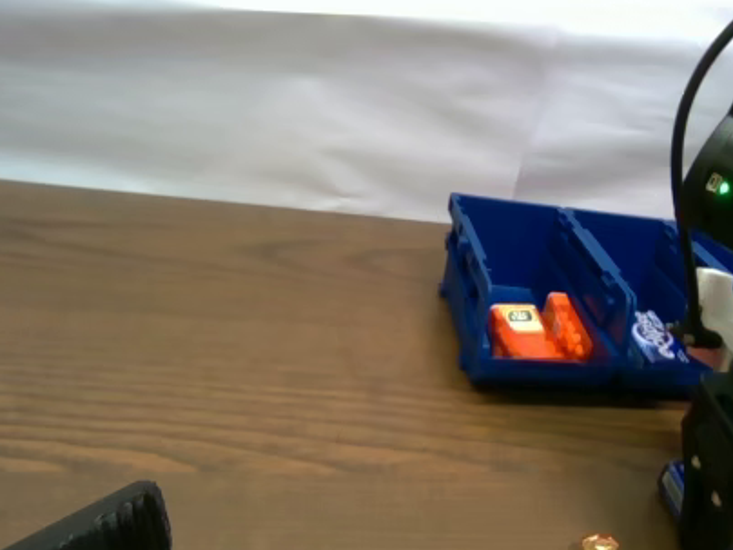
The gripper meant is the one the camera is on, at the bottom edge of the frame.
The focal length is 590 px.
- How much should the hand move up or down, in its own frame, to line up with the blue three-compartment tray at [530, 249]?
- Down: 112 mm.
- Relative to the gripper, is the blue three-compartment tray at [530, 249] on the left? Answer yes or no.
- No.
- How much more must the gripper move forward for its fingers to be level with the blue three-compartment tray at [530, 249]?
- Approximately 415 mm.
